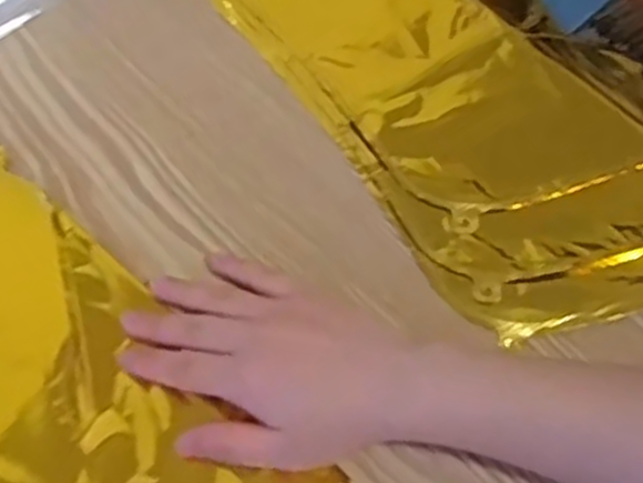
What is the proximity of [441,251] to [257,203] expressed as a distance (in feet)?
0.357

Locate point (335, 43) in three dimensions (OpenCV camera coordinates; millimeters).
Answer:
(9, -129, 549)

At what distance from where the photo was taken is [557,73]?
1.802 feet

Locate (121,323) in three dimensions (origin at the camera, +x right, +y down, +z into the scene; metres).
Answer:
(-0.104, 0.041, 0.457)

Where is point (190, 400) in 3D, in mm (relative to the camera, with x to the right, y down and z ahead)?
(-66, 78, 444)

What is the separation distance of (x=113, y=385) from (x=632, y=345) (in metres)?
0.269

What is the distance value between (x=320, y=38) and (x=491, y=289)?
0.661 ft

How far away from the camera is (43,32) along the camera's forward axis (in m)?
0.551

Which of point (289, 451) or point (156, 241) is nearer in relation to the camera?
point (289, 451)

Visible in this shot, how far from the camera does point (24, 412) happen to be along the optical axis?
441 mm

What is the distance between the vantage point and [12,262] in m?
0.471

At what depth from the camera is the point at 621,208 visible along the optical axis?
0.503m

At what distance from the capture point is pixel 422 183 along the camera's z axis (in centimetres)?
50.1

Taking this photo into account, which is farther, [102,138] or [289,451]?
[102,138]

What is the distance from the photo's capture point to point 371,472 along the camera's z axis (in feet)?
1.417

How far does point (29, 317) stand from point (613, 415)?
0.962ft

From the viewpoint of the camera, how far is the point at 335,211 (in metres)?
0.496

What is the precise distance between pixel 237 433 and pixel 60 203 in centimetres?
17.5

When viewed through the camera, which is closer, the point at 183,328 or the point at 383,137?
the point at 183,328

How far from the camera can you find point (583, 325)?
0.459 metres

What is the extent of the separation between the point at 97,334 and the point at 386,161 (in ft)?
0.621
